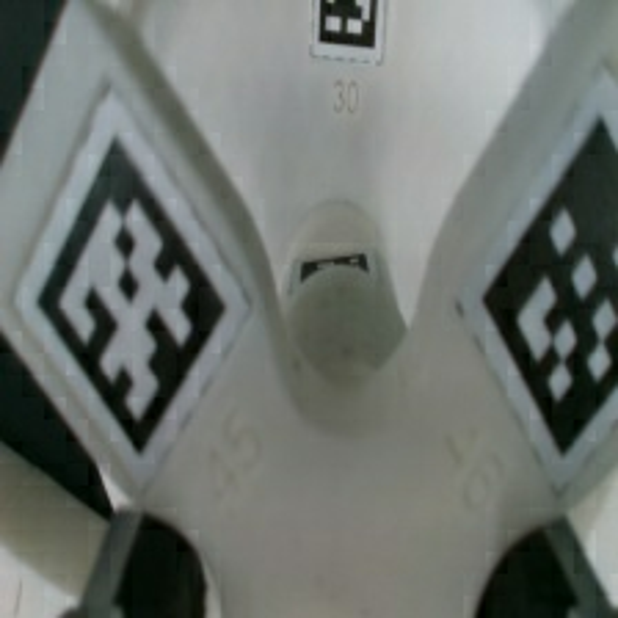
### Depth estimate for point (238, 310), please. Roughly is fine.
Around 61 mm

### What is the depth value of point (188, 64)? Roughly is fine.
Around 155 mm

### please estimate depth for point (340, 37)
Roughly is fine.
Around 158 mm

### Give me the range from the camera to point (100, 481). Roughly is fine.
Around 195 mm

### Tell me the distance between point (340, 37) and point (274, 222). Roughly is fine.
Around 44 mm

